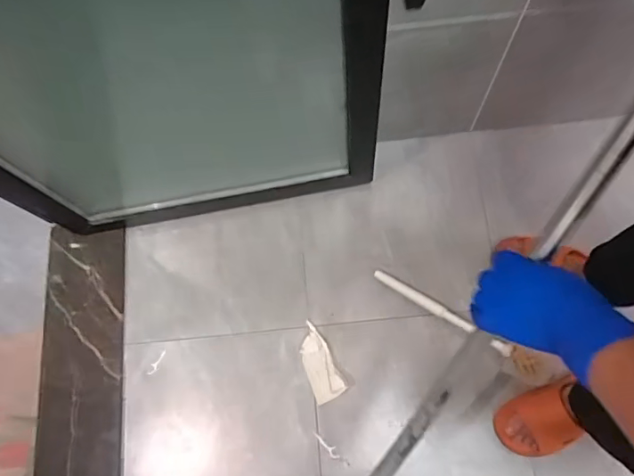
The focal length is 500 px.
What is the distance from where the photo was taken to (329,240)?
106.9 centimetres

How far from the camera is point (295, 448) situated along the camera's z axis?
0.970m

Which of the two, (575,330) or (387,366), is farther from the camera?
(387,366)

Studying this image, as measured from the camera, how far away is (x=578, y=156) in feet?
3.542

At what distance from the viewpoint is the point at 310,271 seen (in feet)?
3.454

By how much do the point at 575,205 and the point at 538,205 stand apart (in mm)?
700

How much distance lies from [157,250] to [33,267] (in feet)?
1.046

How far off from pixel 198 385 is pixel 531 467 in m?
0.663

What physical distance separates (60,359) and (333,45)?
2.661ft

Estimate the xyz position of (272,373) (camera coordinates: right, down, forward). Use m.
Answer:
(-0.089, 0.277, 1.017)

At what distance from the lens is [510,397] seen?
0.937 metres

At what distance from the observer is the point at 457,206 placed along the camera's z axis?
3.588ft

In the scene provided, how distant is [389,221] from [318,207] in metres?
0.159

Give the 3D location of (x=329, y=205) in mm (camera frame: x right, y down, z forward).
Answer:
(29, -71, 1083)

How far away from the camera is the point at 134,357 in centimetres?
102.7

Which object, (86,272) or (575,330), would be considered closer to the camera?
(575,330)

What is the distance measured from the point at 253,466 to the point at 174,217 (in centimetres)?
53.4

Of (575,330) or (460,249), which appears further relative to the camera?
(460,249)

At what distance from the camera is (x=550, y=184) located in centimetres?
107.5

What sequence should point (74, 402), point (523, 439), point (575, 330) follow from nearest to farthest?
point (575, 330) → point (523, 439) → point (74, 402)

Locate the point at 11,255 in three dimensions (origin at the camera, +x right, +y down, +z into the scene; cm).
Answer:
(-72.4, 4.1, 119.9)

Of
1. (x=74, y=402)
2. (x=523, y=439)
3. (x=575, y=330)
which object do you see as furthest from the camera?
(x=74, y=402)

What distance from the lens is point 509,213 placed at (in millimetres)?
1080
